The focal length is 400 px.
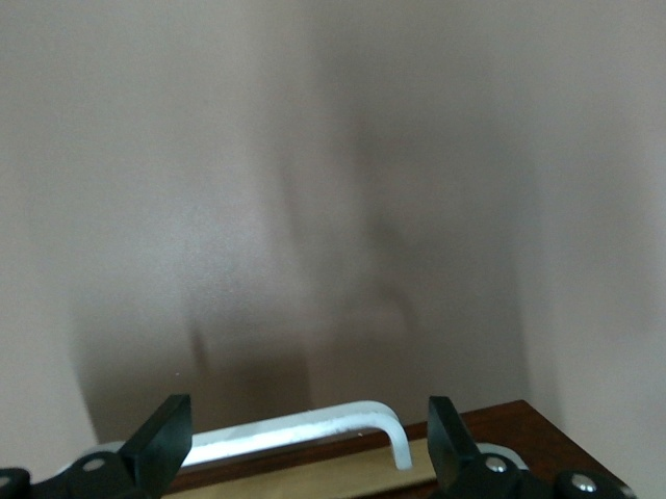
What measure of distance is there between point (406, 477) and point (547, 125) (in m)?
0.28

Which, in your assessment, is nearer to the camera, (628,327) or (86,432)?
(86,432)

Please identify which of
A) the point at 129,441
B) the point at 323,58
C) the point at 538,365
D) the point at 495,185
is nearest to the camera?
the point at 129,441

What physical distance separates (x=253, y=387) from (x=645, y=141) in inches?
14.80

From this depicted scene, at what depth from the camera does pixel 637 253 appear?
1.100 feet

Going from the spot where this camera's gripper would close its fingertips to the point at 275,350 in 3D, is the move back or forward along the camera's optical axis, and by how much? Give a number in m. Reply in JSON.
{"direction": "forward", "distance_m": 0.160}

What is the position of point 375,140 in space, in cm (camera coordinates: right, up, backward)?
(3.0, 8.7, -30.8)

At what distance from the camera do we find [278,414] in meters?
0.33

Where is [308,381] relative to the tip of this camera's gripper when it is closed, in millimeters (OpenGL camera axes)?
(-12, -42, -166)

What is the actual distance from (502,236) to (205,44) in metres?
0.27

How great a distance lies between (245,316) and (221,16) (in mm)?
223

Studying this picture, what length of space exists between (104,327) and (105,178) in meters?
0.12

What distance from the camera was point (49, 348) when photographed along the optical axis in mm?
310

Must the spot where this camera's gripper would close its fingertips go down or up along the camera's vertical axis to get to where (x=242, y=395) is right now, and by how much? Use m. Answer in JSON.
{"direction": "down", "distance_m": 0.053}

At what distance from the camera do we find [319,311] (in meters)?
0.32

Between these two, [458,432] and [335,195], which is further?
[335,195]

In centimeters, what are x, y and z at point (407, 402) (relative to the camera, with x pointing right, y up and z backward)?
(6.0, -12.6, -33.9)

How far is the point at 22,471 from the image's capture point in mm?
105

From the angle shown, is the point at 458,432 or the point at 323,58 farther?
the point at 323,58

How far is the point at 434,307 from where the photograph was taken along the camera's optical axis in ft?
1.08

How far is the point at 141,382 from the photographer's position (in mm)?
319

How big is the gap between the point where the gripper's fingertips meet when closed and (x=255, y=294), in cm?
16.4

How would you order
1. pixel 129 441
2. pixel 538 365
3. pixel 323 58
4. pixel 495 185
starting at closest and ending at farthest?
pixel 129 441 → pixel 323 58 → pixel 495 185 → pixel 538 365

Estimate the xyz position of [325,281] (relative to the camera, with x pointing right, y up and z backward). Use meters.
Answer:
(-0.009, -0.022, -0.320)

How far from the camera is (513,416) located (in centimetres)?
24.8

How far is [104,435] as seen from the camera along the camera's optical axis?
1.059 feet

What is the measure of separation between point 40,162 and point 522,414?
37.4cm
